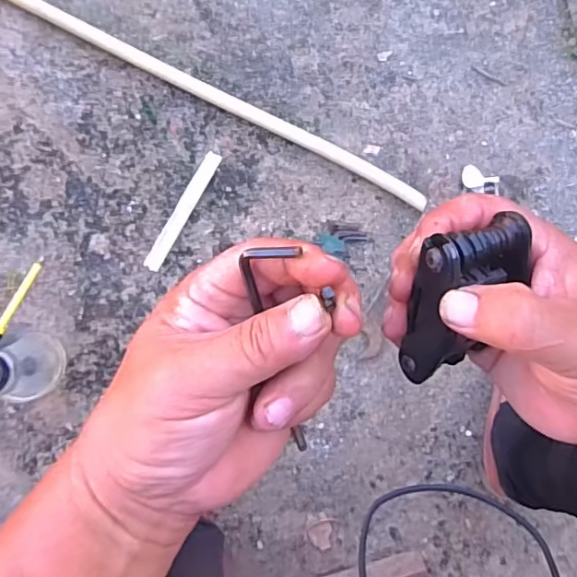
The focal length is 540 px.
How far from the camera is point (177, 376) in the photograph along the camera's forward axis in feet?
0.717

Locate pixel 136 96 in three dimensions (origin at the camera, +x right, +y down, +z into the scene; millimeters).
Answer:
(-201, -268, 727)

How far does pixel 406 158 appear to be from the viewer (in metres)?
0.729

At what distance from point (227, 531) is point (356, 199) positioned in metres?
0.461

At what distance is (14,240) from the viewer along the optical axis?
747mm

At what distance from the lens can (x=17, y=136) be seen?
0.734 m

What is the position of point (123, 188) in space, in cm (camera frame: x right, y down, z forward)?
(-21.4, -14.2, 73.9)

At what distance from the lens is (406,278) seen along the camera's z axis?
0.765 feet

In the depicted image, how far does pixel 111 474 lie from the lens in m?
0.240

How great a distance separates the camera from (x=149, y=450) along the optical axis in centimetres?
22.9

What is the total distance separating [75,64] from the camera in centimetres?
72.4

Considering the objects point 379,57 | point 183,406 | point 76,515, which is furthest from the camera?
point 379,57

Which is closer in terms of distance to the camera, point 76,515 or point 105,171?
point 76,515

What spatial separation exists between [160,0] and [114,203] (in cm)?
28.7

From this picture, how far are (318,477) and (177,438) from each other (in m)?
0.562

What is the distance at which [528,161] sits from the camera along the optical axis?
0.712 meters

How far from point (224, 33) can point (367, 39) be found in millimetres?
202

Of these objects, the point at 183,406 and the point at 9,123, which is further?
the point at 9,123

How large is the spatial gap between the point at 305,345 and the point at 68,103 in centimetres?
65.7

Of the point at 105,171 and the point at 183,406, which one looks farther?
the point at 105,171

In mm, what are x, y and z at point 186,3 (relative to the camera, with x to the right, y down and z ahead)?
(-139, -402, 717)

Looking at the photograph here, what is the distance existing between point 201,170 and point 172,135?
0.063 meters

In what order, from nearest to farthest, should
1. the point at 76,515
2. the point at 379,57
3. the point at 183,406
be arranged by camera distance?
the point at 183,406, the point at 76,515, the point at 379,57
